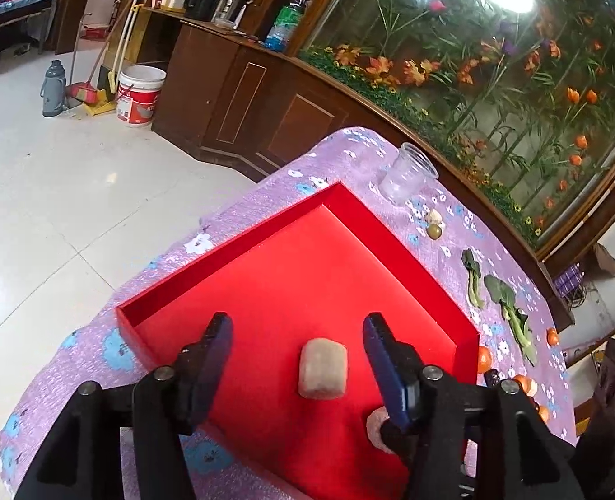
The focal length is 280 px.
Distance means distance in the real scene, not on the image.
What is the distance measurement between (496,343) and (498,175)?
1.26 meters

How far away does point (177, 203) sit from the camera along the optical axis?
3.961 feet

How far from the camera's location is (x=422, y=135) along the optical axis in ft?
3.97

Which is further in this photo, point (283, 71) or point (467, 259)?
point (283, 71)

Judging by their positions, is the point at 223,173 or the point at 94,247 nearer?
the point at 94,247

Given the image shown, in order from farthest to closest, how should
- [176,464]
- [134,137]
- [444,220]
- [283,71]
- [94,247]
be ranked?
[134,137] → [283,71] → [94,247] → [444,220] → [176,464]

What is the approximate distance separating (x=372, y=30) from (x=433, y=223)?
1159 millimetres

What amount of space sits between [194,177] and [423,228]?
127.7 cm

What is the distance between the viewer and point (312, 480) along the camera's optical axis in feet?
0.39

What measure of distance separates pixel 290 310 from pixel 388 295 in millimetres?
115

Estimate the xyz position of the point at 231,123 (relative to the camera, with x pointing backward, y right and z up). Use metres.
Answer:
(-1.361, -0.408, 0.691)

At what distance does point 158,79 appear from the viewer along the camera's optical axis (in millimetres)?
1243

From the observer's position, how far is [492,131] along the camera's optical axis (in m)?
1.09

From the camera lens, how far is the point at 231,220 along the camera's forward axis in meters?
0.23

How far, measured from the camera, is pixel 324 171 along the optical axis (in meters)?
0.36

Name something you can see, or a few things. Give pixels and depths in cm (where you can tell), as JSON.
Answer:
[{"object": "clear plastic cup", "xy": [408, 174]}, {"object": "cloth", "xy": [87, 370], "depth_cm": 10.0}, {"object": "small green fruit", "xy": [435, 231], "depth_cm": 41.9}, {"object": "red tray", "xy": [254, 275], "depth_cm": 18.9}]

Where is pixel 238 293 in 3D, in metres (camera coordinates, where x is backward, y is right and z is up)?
(-0.174, -0.044, -0.028)

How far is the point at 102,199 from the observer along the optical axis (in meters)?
0.99
